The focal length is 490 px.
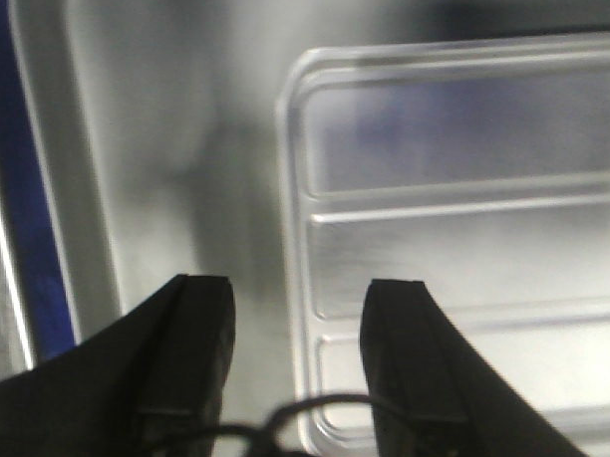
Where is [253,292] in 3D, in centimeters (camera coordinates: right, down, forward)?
(-1.7, 2.1, 16.2)

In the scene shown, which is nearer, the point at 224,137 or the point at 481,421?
the point at 481,421

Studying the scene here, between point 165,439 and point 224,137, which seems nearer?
point 165,439

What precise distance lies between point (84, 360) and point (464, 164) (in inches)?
4.66

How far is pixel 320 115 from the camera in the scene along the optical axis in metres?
0.144

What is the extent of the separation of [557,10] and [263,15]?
8.4cm

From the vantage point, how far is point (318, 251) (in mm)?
158

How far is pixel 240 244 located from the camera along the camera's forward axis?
158mm

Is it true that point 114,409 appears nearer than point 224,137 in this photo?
Yes

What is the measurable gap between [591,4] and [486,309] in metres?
0.097

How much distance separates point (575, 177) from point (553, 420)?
0.086 m

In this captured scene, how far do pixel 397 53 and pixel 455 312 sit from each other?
3.36 inches

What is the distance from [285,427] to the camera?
17.5cm

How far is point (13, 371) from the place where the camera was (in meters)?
0.164

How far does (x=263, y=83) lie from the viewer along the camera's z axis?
0.464 ft

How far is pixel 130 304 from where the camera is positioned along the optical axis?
0.166 m

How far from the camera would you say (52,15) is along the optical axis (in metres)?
0.134

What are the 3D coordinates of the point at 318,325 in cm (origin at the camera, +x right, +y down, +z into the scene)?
(0.4, 3.2, 16.6)

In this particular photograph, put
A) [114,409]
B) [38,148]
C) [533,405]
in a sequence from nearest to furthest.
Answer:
1. [114,409]
2. [38,148]
3. [533,405]

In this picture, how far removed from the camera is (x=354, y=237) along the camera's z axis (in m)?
0.157

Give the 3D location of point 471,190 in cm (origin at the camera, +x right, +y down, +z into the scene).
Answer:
(5.1, -1.2, 15.4)

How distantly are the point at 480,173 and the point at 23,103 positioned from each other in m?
0.136

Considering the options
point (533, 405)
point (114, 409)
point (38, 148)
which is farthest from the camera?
point (533, 405)
